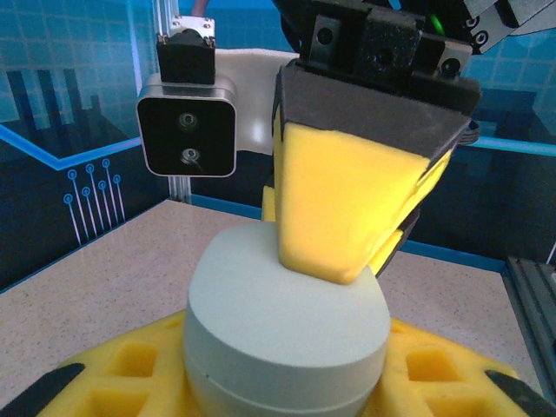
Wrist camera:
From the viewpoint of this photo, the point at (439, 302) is 50 centimetres away.
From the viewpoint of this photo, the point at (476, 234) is 63 centimetres away.
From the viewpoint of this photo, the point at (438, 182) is 62 centimetres away.
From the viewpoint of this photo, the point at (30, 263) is 55 centimetres away.
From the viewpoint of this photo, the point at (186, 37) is 14 centimetres away.
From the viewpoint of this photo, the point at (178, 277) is 54 centimetres away.
